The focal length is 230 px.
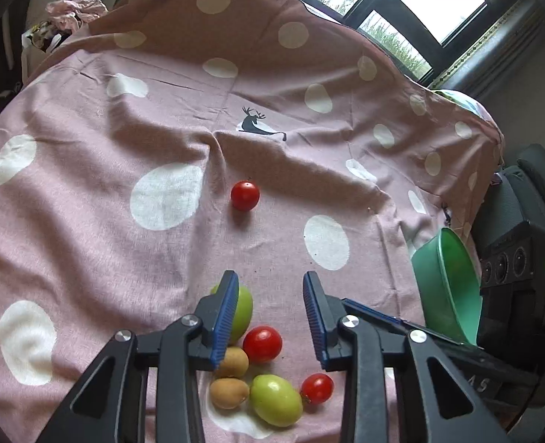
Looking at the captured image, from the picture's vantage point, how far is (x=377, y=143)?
1.477 ft

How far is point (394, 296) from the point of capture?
23.9cm

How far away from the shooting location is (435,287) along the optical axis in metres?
0.219

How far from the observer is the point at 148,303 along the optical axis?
0.118 m

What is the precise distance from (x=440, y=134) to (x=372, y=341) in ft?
2.280

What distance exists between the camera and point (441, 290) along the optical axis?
20.9 centimetres

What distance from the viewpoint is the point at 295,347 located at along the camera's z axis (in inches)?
6.86

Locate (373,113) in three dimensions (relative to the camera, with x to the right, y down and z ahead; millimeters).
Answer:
(235, -253, 454)

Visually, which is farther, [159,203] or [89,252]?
[159,203]

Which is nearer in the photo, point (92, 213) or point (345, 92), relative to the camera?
point (92, 213)

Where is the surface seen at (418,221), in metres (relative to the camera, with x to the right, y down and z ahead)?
(0.275, -0.001, 0.369)

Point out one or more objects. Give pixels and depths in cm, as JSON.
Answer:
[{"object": "green bowl", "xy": [447, 286], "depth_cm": 20.2}, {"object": "pink spotted cloth", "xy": [88, 208], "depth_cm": 13.9}]

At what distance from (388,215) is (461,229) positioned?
0.480m

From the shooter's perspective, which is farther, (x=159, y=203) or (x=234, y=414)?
(x=159, y=203)

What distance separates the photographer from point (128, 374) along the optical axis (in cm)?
5.0

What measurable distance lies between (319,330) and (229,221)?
5.89 inches

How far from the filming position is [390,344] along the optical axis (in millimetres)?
69

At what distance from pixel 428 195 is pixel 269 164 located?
494mm
